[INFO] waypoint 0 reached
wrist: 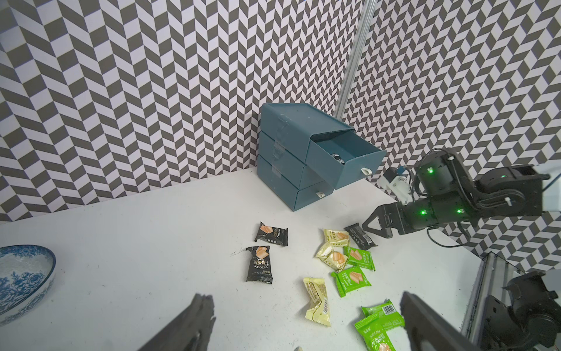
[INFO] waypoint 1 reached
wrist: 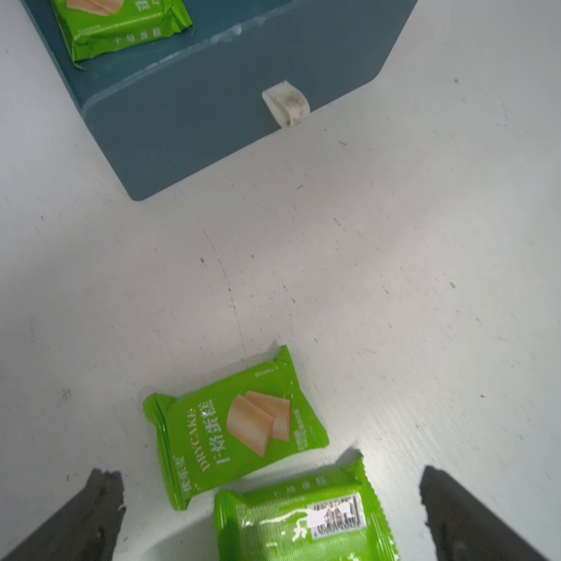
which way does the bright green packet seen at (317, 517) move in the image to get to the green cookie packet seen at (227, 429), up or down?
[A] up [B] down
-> [A]
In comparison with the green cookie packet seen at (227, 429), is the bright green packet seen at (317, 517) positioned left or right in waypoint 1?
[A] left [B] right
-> [B]
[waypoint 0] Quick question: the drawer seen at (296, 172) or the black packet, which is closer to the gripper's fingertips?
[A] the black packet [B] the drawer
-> [A]
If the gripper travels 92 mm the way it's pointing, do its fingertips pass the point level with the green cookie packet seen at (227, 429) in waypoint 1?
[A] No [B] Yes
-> [B]
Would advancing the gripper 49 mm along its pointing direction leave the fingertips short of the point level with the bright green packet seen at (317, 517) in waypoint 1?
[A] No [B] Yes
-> [A]
